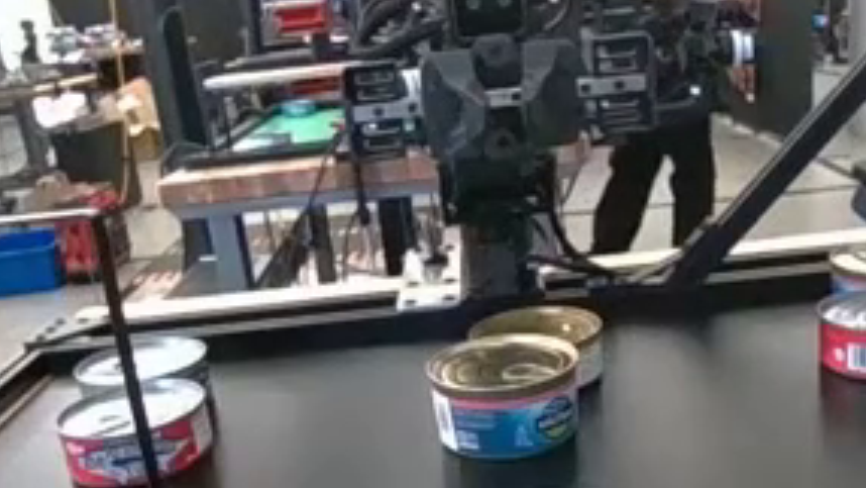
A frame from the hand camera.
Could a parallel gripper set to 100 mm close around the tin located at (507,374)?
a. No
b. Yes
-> b
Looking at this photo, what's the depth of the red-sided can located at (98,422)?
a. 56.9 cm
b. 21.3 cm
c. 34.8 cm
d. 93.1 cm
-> a
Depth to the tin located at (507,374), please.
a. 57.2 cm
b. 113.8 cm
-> a
